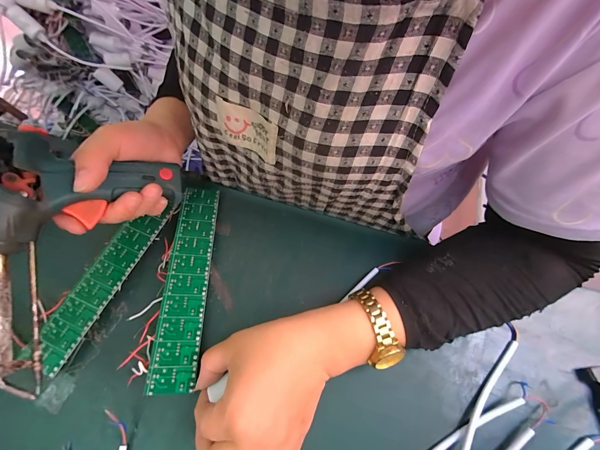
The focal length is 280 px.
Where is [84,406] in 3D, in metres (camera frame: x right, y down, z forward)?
(-0.184, 0.155, 0.239)

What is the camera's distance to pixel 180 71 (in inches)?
9.42

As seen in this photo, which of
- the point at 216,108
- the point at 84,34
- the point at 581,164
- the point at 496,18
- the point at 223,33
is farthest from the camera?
the point at 84,34

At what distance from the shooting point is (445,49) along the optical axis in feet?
0.468

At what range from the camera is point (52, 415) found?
0.772 ft

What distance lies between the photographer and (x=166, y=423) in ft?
0.763

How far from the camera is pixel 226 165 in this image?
306 mm

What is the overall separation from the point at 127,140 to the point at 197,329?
17.9 centimetres

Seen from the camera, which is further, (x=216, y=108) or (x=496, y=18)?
(x=216, y=108)

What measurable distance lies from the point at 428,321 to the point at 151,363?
226mm

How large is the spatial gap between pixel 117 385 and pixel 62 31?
617mm

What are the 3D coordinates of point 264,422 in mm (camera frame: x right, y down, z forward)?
(-22, 123, 174)

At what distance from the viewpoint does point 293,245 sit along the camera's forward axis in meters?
0.302

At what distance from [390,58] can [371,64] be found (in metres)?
0.010

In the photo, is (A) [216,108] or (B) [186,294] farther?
(B) [186,294]

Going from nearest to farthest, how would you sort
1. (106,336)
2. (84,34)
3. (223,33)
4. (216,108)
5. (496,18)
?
(496,18)
(223,33)
(216,108)
(106,336)
(84,34)

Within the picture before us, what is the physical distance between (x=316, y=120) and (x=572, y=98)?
135mm

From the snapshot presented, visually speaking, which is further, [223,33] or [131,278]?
[131,278]

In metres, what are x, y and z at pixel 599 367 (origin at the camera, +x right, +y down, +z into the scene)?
(0.257, 0.123, 0.240)

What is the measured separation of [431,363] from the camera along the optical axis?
248mm

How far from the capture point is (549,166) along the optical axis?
17.5 centimetres

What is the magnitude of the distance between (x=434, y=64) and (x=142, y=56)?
0.707 m

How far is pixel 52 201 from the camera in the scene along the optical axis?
0.699ft
